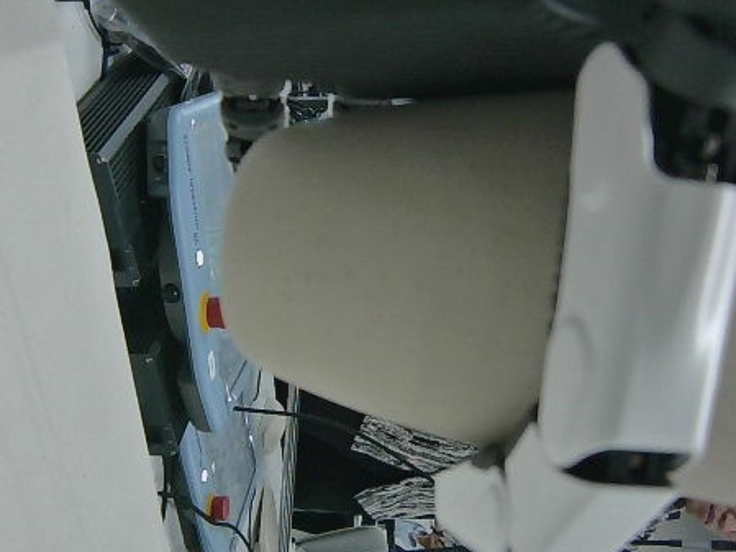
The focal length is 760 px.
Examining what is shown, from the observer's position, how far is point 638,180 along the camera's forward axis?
7.4cm

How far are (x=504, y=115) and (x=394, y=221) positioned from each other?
0.84 inches

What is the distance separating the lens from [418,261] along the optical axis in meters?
0.107

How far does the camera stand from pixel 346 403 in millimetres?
125

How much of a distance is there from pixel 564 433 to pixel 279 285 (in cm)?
5.3

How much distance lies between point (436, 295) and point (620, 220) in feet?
0.113

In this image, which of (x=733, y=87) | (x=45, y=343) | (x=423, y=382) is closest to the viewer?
(x=733, y=87)

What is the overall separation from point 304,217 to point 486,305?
3.2 centimetres

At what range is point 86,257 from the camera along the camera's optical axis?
49.8 cm

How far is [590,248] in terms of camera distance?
0.080 m

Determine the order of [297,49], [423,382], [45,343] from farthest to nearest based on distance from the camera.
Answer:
[45,343] → [423,382] → [297,49]

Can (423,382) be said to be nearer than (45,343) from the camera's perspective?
Yes

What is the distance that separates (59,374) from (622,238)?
445 millimetres

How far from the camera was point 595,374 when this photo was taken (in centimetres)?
7.9

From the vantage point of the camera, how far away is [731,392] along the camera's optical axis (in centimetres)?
9.2

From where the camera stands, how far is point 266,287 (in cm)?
12.0

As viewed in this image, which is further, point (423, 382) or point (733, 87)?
point (423, 382)

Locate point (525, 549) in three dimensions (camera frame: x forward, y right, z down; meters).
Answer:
(0.094, 0.020, 0.034)

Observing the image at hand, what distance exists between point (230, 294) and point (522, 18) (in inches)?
2.62

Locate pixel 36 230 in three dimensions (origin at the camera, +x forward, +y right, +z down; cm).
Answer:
(43.6, -18.9, -2.6)

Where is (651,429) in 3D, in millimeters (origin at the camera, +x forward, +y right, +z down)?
(78, 29, 16)

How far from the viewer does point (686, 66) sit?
0.068 meters

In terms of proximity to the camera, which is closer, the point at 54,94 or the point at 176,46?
the point at 176,46
